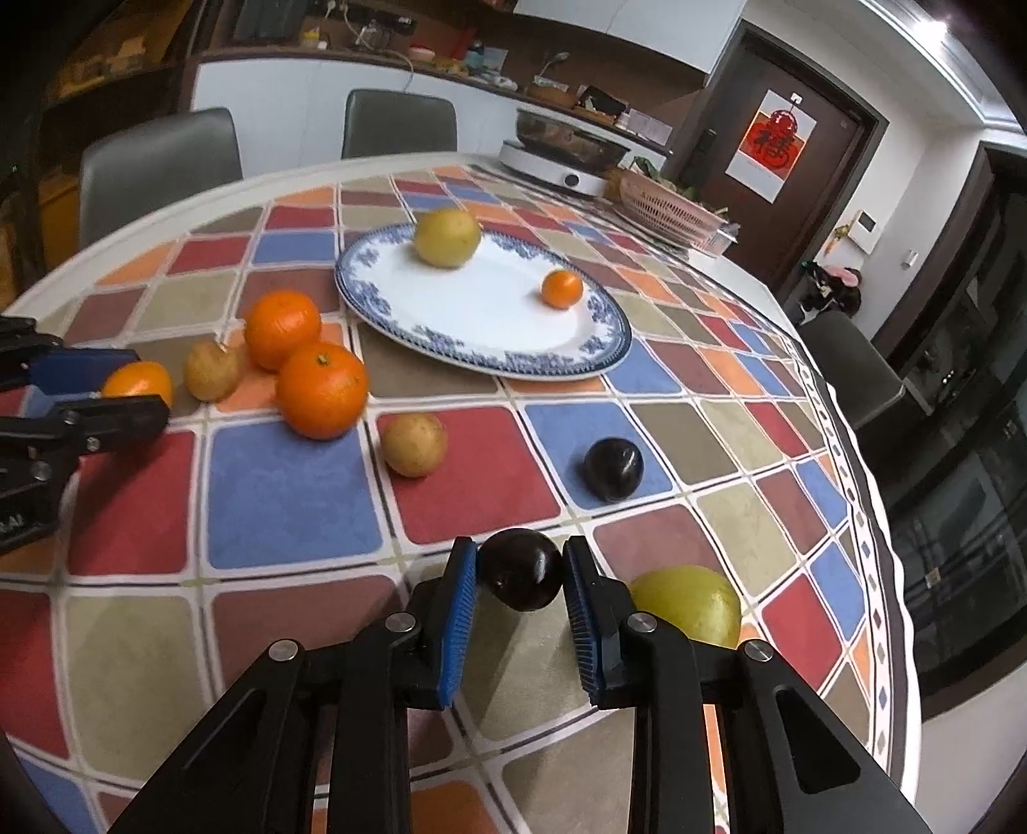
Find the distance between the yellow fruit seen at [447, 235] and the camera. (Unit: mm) It's about 252 mm away.
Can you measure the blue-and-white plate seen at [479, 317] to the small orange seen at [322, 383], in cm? Looks like 13.6 cm.
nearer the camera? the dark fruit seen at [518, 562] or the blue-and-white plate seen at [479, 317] That's the dark fruit.
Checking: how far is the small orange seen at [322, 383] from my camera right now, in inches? About 5.3 in from the camera.
